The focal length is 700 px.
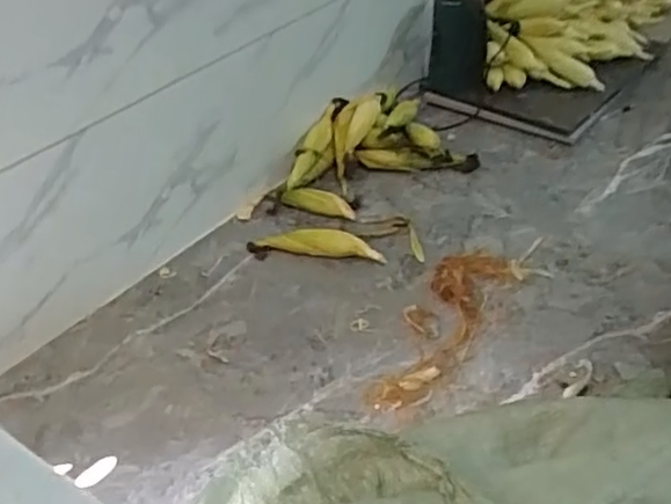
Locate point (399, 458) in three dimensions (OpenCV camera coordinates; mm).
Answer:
(70, 227, 775)

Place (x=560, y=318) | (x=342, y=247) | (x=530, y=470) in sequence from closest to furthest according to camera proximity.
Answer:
(x=530, y=470) → (x=560, y=318) → (x=342, y=247)

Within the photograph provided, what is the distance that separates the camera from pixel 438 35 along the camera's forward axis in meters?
2.167

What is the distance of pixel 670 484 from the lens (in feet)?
2.334

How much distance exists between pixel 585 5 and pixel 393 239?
1101 millimetres

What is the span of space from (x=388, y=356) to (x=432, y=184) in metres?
0.644

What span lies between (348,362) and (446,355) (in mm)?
193

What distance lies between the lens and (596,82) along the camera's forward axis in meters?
2.119

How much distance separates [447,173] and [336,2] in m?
0.582

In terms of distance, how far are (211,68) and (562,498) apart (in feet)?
3.968

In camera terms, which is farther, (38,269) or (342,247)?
(342,247)

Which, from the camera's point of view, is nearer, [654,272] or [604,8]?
[654,272]

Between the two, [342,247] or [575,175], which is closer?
[342,247]

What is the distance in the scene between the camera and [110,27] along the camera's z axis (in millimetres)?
1393

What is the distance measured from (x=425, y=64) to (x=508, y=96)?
0.274 metres

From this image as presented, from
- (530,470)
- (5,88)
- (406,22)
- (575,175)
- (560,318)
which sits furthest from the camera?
(406,22)

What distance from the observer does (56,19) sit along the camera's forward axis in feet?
4.523

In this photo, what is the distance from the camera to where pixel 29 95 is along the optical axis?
1301 mm

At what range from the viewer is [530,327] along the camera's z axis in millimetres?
1442

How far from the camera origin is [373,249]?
5.295 feet

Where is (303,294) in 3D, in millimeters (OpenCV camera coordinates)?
(-75, 99, 1616)

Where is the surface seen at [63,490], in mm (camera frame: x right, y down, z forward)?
(-114, 100, 291)

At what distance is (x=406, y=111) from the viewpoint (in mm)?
2165
